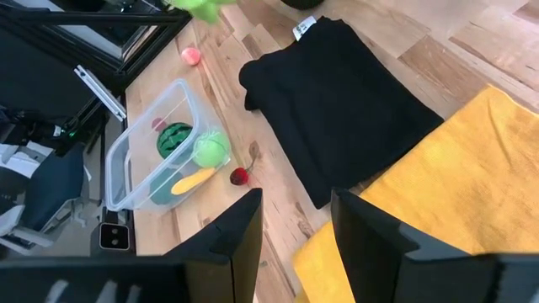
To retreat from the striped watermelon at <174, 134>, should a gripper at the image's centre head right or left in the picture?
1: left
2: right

2

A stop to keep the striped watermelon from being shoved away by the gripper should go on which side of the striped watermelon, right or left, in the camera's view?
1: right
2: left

2

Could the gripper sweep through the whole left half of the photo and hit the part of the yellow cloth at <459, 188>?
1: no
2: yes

1

